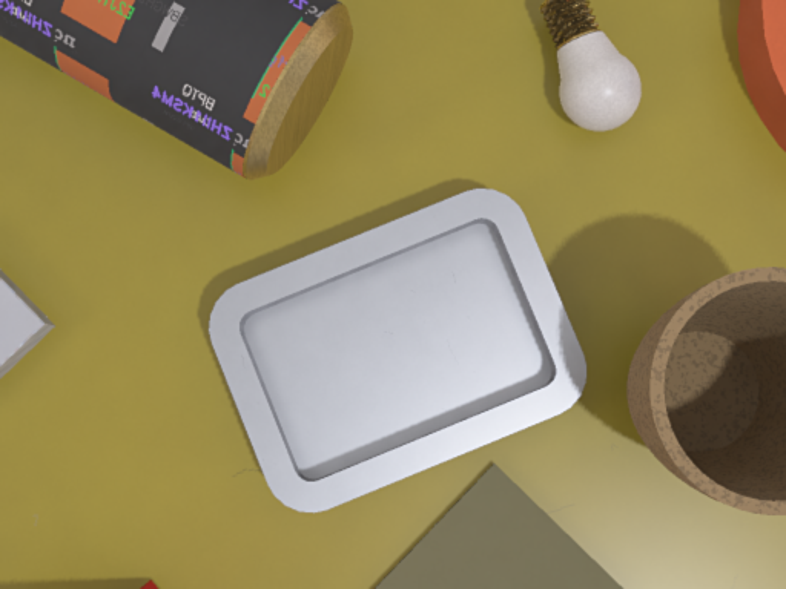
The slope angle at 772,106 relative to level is 90°.
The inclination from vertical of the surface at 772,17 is 90°.
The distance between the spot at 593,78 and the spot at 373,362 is 10 cm.
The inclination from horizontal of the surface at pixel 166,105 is 57°.
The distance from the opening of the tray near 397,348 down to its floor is 1 cm.
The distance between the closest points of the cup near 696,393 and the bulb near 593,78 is 5 cm.
